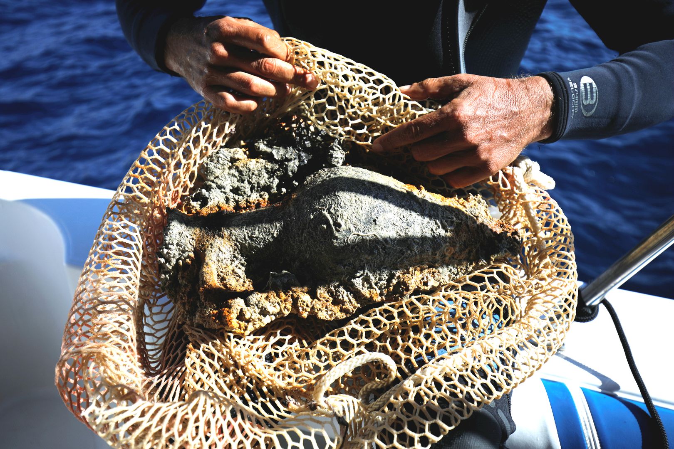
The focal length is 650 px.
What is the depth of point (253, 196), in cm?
67.2
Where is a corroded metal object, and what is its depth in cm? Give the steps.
Pixel: (325, 252)
Edge pixels: (161, 276), (509, 225)
Span in pixels = √((509 − 161)² + (276 − 225)²) = 352 px
True span ≈ 34.0 cm
Distance = focal length × true span / span in pixels = 650 × 34.0 / 352 = 62.8 cm
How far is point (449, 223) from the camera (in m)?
0.64
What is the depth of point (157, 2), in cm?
75.3
